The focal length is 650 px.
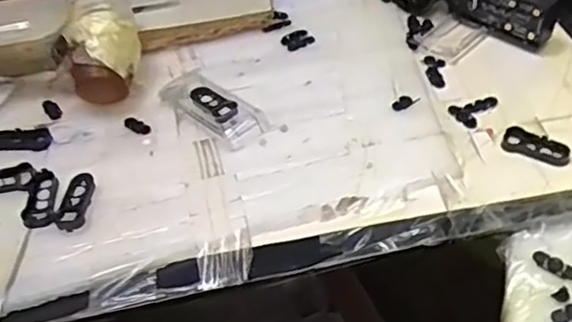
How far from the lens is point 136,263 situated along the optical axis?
0.458 meters

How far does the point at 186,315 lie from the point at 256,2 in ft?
2.221

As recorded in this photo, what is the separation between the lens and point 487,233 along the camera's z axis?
0.467 meters

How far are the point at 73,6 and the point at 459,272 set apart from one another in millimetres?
768

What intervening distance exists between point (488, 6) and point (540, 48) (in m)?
0.064

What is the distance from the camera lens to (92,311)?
0.441 meters

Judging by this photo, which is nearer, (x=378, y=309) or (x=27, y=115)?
(x=27, y=115)

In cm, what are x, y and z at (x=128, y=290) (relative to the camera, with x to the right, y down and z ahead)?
(-10.8, 8.9, 44.7)

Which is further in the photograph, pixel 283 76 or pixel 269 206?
pixel 283 76

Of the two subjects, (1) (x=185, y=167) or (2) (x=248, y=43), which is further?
(2) (x=248, y=43)

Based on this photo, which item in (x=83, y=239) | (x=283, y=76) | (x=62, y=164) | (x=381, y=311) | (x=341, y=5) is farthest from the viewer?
(x=381, y=311)

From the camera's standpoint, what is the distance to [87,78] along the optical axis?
56.7 cm

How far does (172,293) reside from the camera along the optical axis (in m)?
0.447

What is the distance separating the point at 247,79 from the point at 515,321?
31.4cm

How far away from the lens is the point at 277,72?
1.997 ft

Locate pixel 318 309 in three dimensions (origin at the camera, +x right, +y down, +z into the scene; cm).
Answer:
(5.8, 26.5, 116.4)

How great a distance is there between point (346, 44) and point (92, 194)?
287mm

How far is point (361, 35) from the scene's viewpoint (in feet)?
2.146

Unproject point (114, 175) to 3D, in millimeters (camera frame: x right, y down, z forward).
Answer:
(-138, 12, 526)

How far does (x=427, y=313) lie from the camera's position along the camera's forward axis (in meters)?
1.123

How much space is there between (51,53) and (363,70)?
11.11 inches

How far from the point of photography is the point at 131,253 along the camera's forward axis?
0.465 meters

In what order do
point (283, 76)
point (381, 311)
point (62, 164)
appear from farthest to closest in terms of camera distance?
point (381, 311) > point (283, 76) > point (62, 164)
